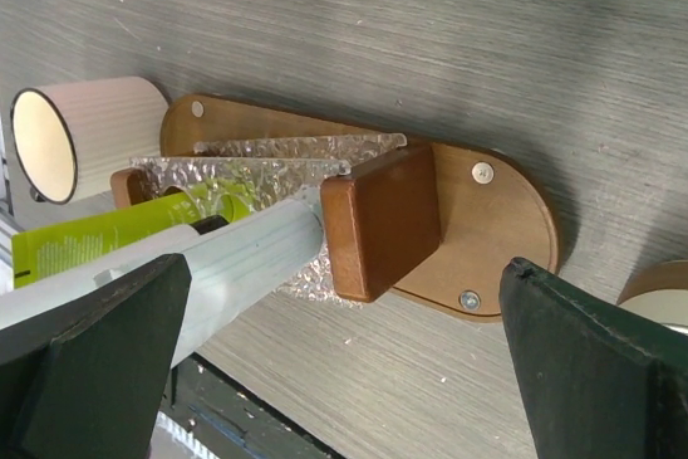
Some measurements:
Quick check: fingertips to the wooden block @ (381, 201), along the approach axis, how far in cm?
7.9
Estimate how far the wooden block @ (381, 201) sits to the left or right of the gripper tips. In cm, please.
right by 1.8
